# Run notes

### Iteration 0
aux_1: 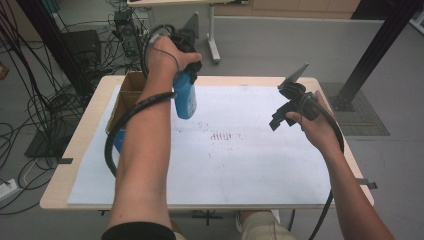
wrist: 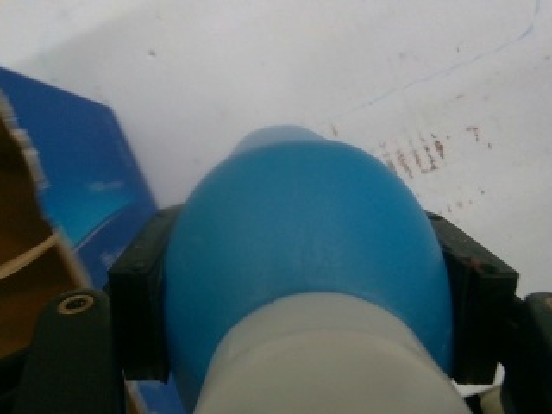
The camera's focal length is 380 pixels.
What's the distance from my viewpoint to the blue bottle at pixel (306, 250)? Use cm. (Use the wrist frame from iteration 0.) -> 6.8 centimeters
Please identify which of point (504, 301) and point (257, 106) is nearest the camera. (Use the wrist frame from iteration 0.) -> point (504, 301)

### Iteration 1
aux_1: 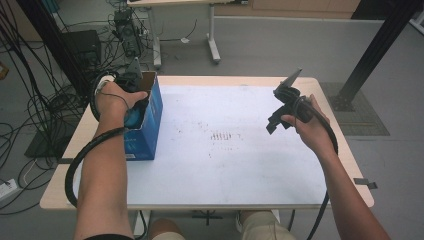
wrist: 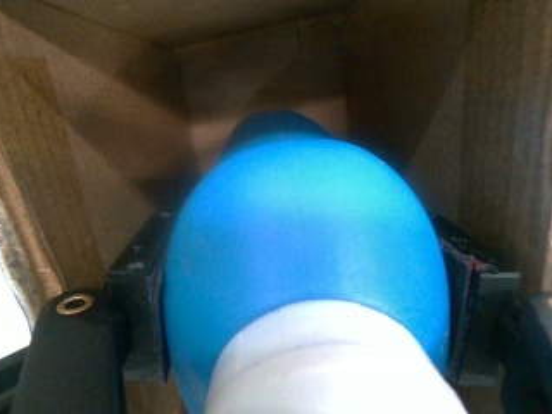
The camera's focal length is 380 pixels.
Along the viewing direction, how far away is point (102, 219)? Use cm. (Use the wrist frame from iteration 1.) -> 10.4 centimeters
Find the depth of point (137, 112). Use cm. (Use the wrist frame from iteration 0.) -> 32.9 centimeters
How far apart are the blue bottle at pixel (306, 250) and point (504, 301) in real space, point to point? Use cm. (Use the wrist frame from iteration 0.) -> 4.1 centimeters
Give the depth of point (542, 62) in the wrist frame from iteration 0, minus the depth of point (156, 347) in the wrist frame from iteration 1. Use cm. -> 27.6 centimeters
